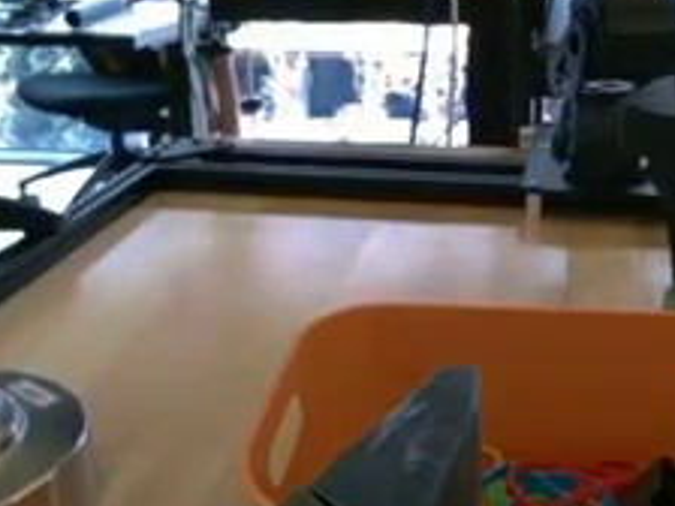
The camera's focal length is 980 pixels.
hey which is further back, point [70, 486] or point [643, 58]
point [643, 58]
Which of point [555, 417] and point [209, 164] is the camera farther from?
point [209, 164]
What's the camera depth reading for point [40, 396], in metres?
0.428
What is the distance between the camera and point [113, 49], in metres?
2.141
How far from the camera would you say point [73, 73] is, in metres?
2.557
